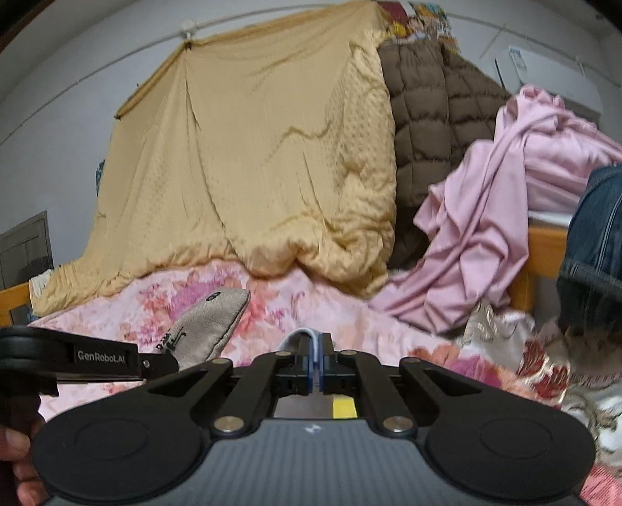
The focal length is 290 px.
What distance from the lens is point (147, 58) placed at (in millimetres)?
934

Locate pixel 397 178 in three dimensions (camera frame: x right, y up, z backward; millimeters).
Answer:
(174, 194, -568)

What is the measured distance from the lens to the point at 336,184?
0.706 m

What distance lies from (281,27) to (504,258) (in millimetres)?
1256

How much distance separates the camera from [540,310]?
0.913ft

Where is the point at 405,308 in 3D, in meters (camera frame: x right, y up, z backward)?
(0.124, -0.051, -0.378)

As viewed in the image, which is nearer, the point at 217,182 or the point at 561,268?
the point at 561,268

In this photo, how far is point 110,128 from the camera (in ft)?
3.266

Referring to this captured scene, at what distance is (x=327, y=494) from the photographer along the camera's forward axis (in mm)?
37

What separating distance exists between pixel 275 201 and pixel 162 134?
1.755ft

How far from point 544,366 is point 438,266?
0.224 m

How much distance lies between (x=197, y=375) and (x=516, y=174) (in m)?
0.391

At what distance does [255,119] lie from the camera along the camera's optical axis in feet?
2.853

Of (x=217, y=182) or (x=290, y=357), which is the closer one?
(x=290, y=357)

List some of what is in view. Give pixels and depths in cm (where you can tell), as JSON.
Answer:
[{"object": "thin pale grey strap", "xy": [311, 331]}, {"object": "flowered bedspread", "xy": [350, 311], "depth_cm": 43.0}]

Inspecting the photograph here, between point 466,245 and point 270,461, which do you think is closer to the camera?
point 270,461

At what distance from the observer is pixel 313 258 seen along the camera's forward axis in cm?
55.8

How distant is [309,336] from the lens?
0.419 feet
